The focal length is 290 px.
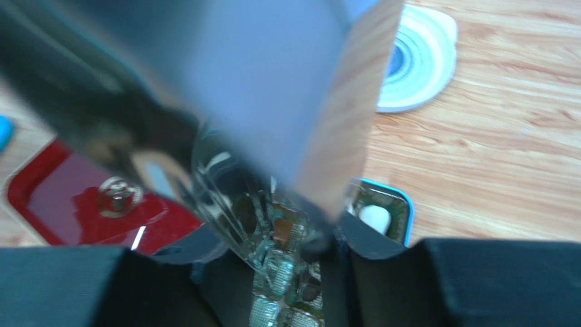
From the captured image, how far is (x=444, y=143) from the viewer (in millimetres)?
362

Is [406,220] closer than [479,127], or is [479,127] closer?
[406,220]

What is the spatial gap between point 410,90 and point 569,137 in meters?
0.197

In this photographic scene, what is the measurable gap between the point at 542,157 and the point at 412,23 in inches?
9.60

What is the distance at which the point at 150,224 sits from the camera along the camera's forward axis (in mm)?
340

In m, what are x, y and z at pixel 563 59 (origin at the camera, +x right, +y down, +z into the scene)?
(0.382, -0.142, 0.401)

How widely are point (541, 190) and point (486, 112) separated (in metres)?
0.111

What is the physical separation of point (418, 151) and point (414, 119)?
0.045 metres

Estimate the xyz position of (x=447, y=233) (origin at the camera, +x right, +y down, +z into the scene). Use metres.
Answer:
(0.177, 0.078, 0.320)

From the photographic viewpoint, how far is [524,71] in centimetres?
39.7

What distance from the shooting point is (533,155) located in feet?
1.148

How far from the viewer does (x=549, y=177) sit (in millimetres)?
338

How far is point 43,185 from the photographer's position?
1.207 feet

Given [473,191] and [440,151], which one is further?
[440,151]

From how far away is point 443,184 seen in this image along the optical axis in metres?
0.342

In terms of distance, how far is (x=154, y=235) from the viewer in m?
0.334

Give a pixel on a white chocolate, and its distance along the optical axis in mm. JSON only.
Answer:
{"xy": [374, 216], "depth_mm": 309}

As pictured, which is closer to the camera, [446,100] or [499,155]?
[499,155]

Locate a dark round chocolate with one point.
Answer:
[313,246]
